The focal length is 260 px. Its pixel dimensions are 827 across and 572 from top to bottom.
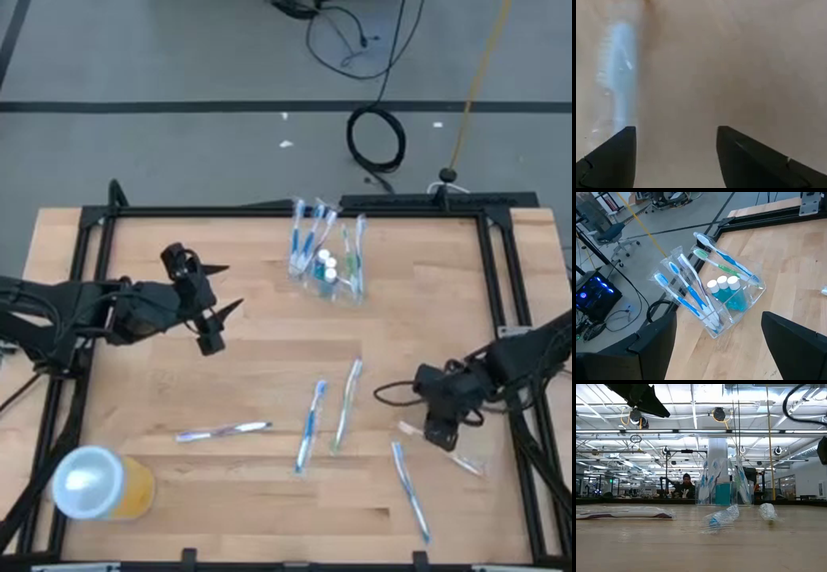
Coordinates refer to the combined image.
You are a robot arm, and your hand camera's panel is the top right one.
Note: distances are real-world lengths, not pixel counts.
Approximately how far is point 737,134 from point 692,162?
37 mm

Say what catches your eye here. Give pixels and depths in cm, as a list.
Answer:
- white wrapped toothbrush [616,66]: 12.4 cm

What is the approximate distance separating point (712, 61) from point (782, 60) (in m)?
0.03

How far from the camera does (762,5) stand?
10.9 centimetres

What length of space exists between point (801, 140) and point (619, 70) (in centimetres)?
8.7

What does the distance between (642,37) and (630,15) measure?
0.039 ft

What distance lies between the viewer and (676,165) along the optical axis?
5.05 inches

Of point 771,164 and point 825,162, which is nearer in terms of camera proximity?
point 771,164

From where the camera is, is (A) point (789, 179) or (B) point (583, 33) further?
(B) point (583, 33)

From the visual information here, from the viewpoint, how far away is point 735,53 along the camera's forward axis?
114mm

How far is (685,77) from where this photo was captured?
11.9cm

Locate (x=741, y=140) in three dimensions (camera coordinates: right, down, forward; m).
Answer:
(0.013, 0.016, 0.094)

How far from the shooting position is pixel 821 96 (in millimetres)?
112

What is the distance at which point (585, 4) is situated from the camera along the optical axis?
12.0 cm

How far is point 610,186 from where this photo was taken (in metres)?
0.06

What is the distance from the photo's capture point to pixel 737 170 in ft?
0.30

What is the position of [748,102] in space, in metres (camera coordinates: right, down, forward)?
(0.019, 0.004, 0.117)
